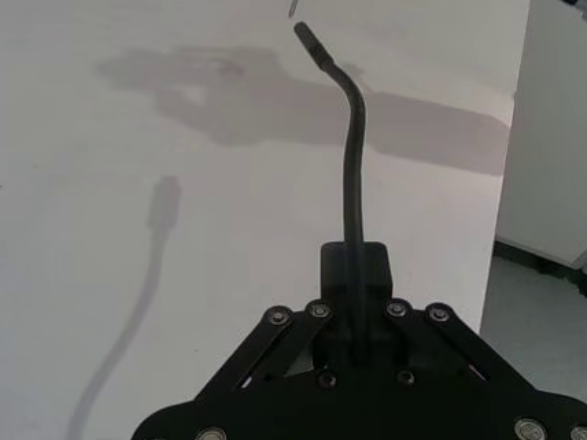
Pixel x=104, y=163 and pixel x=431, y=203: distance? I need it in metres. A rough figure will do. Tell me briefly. It comes to 0.24 meters.
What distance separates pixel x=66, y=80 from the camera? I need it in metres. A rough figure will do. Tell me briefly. Its depth is about 0.42 meters.
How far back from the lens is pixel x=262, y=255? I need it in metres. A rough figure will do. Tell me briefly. Looks like 0.37 meters.
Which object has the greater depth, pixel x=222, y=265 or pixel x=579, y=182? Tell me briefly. Pixel x=579, y=182 is more distant.
